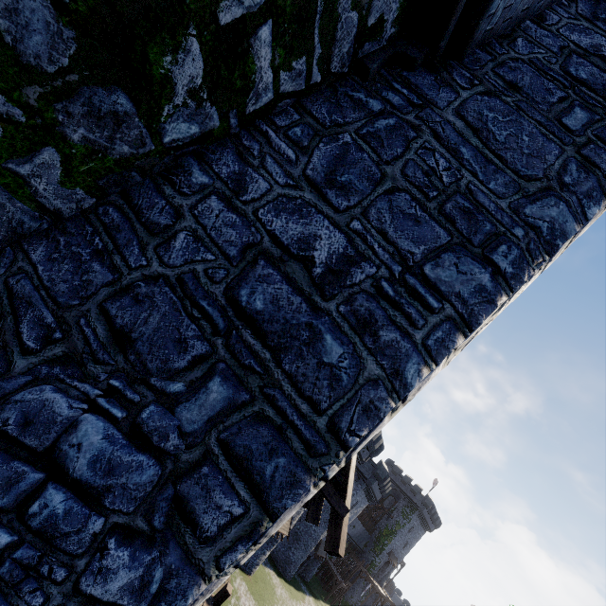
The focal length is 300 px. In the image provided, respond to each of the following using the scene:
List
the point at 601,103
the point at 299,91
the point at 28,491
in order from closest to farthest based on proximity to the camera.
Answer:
the point at 28,491 → the point at 299,91 → the point at 601,103

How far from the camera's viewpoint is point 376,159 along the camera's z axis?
3041mm

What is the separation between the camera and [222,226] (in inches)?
104

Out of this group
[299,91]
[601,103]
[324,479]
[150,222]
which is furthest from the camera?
[601,103]

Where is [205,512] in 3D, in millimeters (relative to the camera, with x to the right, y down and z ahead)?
(-617, 1332, 1925)

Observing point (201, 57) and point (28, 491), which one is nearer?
point (28, 491)

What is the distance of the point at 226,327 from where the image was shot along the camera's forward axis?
234 centimetres

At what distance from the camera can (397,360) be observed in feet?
7.77

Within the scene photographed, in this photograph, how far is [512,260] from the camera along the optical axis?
2.78 m

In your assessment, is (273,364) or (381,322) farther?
(381,322)

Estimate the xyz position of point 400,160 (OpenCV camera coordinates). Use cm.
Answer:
(98, -144, 306)

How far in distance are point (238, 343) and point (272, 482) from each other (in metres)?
0.98

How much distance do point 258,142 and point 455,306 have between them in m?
2.41

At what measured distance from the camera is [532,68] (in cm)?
374

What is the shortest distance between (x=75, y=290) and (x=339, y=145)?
2.70 metres

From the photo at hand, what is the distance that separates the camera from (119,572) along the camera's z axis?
5.62 ft

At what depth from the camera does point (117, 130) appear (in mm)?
2283

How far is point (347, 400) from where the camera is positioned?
7.30 feet

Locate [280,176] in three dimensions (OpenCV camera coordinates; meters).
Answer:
(-0.21, -1.20, 2.88)

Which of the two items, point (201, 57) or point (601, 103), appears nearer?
point (201, 57)

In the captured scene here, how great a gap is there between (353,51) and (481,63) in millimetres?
1732

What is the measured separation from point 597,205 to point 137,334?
4.60m

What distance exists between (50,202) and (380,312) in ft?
9.02
